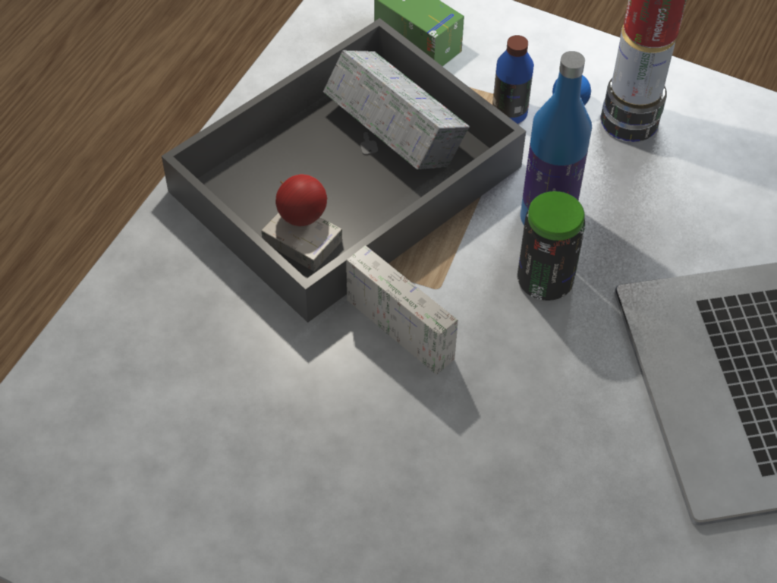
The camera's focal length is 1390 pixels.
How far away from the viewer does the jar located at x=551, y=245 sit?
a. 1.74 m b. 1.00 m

a

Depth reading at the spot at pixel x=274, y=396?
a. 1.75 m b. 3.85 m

a

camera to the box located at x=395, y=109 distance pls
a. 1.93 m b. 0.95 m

a

